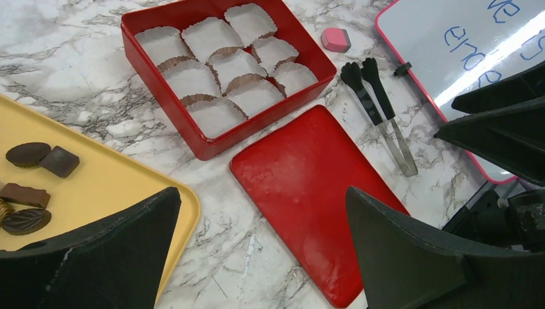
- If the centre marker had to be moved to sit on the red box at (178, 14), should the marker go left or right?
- left
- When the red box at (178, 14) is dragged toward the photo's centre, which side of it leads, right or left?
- right
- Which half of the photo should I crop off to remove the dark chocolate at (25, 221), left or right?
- left
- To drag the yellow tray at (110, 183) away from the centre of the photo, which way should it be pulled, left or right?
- left
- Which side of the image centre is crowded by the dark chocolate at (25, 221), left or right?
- left
